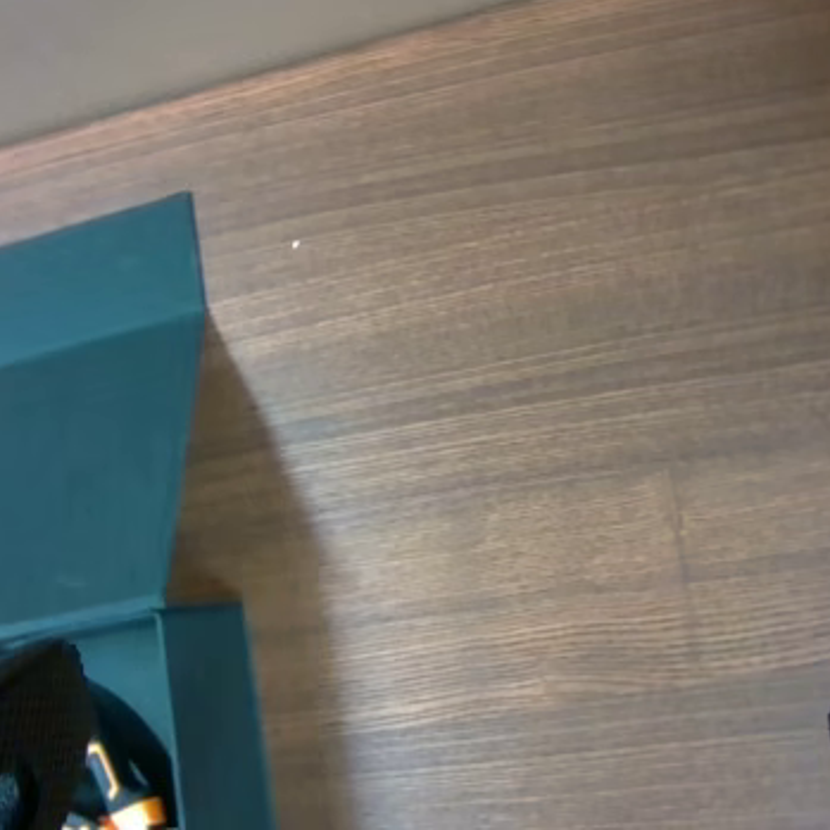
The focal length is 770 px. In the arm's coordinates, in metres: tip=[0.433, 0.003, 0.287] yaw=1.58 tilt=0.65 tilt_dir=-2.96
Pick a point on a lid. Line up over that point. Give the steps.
Lid: at (3, 543)
Where the gripper would land: (543, 597)
Gap right in the picture ≈ -0.260 m
Gap up in the picture ≈ 0.024 m
Picture right, in the arm's axes = (cos(yaw), sin(yaw)) = (cos(1.58), sin(1.58)) = (-0.009, 1.000)
Picture up, in the arm's axes = (-sin(yaw), cos(yaw)) = (-1.000, -0.009)
Move = gap right × picture right + gap up × picture up = -0.260 × (-0.009, 1.000) + 0.024 × (-1.000, -0.009) = (-0.022, -0.260) m
Goal = tip + move = (0.433, 0.003) + (-0.022, -0.260) = (0.411, -0.257) m
Distance to move = √((-0.022)² + (-0.260)²) = 0.261 m
Lined up before the move (within 0.02 m)? 0.261 ≥ 0.02, so no
